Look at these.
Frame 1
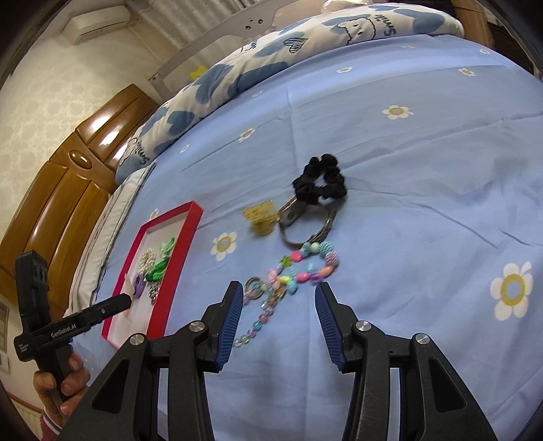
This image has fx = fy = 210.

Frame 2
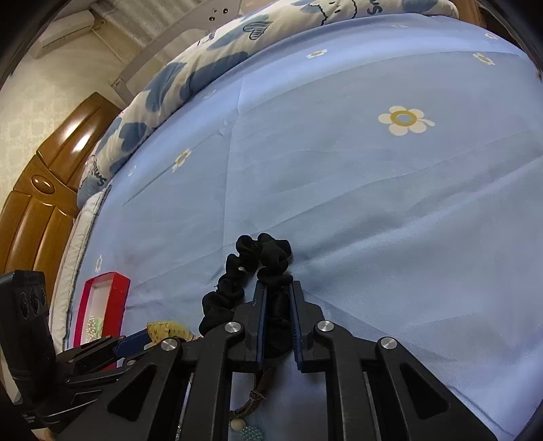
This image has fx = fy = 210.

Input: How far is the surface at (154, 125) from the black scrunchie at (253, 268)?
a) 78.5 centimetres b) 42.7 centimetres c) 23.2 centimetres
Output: a)
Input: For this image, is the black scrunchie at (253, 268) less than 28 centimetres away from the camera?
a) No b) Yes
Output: b)
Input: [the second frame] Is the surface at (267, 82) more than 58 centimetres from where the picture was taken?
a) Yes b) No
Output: b)
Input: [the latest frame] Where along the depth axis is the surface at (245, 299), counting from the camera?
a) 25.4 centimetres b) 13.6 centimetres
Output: b)
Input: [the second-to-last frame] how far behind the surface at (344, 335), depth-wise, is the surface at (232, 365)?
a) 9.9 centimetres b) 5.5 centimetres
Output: a)
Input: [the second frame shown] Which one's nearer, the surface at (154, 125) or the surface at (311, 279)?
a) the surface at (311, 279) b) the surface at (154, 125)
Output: a)
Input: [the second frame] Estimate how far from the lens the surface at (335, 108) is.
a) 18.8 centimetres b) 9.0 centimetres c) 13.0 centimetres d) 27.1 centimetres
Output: a)
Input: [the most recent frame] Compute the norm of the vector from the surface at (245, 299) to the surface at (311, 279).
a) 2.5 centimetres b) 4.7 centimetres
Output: b)
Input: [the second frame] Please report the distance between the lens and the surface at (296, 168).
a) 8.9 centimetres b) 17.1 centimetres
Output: b)
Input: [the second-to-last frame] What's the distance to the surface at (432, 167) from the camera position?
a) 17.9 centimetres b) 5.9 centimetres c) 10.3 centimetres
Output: a)
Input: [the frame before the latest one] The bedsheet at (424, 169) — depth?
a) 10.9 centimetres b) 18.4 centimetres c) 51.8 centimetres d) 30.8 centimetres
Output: b)
